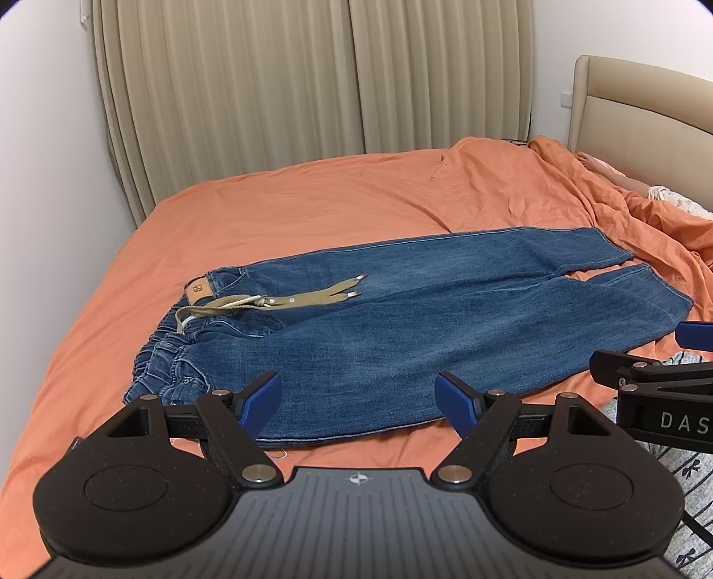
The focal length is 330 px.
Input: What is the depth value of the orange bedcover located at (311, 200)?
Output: 33.0 in
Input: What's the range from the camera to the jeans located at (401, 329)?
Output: 17.4 in
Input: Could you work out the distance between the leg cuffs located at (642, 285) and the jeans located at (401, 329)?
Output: 19.6 in
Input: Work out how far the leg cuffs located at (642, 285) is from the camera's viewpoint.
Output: 18.5 in
